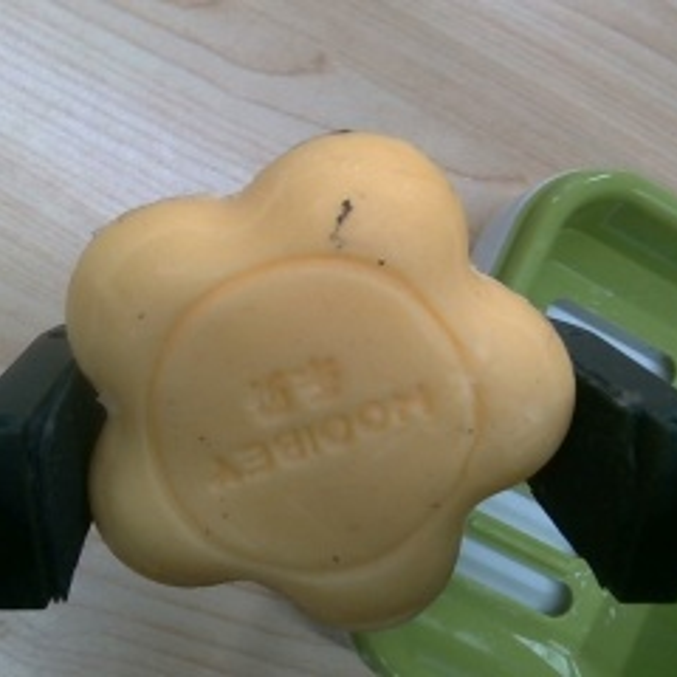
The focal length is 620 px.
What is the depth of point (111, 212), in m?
0.163
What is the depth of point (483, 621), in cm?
16.2
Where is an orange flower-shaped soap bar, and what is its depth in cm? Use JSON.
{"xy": [331, 379], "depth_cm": 6.4}
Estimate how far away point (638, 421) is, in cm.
7.1
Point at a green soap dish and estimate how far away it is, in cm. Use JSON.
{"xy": [602, 246], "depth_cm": 16.3}
